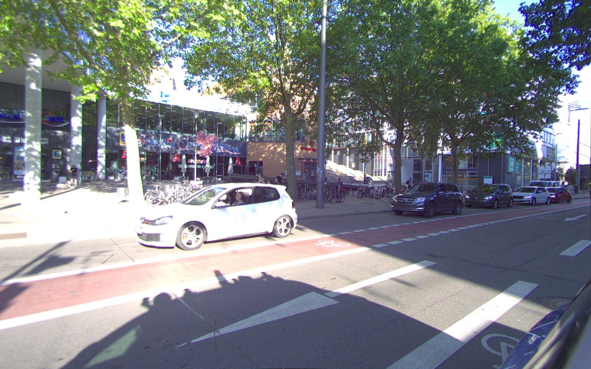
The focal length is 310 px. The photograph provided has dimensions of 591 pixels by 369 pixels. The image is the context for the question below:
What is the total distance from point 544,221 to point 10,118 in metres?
40.1

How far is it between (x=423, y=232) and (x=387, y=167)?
64789 mm

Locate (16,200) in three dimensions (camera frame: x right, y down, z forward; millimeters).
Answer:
(-14272, 984, 15827)

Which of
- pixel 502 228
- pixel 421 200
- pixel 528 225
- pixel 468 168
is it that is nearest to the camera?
pixel 502 228

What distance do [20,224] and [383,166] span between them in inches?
2691

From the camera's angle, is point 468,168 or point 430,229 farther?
point 468,168

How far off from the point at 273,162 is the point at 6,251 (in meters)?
39.2

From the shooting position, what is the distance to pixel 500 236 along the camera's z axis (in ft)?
28.3

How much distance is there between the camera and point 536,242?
7.90 metres

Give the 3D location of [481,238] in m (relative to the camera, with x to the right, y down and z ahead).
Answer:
(5.17, 1.50, 8.31)

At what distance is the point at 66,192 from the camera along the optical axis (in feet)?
66.8

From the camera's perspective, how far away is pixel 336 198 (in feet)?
75.0

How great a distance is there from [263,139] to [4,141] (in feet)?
93.5

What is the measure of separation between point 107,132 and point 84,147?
2.98m

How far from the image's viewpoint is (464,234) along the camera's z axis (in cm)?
896

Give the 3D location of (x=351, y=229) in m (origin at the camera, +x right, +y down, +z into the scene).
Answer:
(1.90, 1.49, 9.69)

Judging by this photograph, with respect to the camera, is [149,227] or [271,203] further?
[271,203]

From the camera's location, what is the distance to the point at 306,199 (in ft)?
67.4

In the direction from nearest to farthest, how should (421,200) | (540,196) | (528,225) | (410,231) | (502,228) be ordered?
1. (410,231)
2. (502,228)
3. (528,225)
4. (421,200)
5. (540,196)

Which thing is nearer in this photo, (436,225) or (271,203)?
(271,203)

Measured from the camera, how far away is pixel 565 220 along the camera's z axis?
12906 millimetres

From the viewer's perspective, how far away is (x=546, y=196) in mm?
24428

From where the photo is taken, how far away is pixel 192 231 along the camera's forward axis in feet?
22.0
